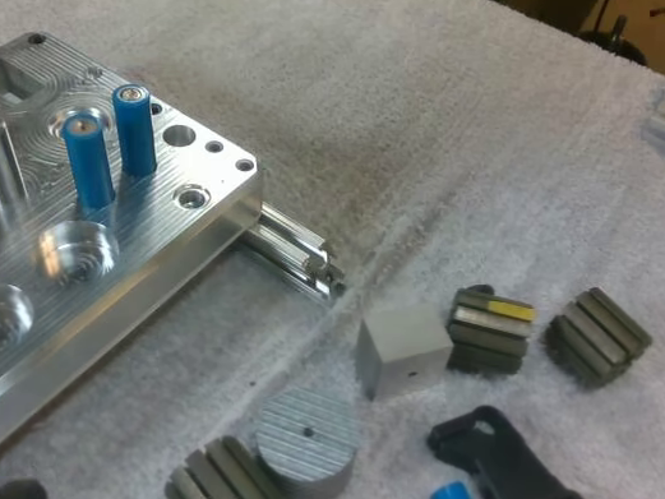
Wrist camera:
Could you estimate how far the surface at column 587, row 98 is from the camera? 58.1 cm
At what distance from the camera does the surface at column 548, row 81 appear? 59.2 cm
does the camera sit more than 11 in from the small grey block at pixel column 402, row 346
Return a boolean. true
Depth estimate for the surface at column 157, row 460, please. 36.3 cm
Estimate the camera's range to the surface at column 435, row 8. 64.1 cm
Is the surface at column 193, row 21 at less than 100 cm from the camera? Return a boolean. true
